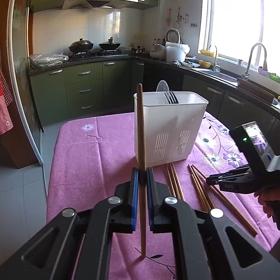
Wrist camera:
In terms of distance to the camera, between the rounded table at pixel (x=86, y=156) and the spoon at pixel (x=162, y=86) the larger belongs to the rounded table.
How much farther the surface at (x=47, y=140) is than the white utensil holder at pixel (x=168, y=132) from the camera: 118.7 cm.
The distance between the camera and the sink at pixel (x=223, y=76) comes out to 113.3 cm.
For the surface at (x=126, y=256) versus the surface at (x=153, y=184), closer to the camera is the surface at (x=153, y=184).
